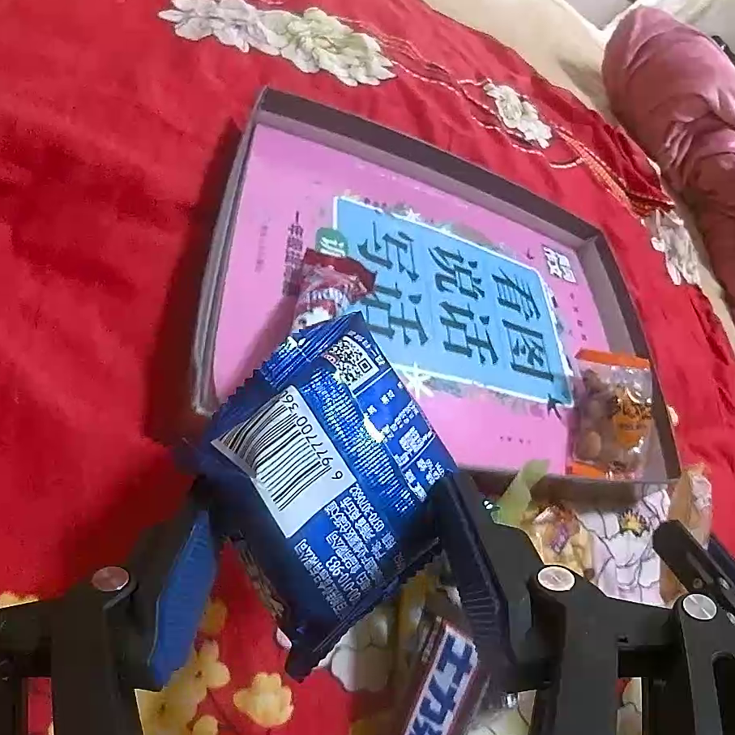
The breadth of the blue packet is about two inches.
The camera is separated from the blue packet by four inches.
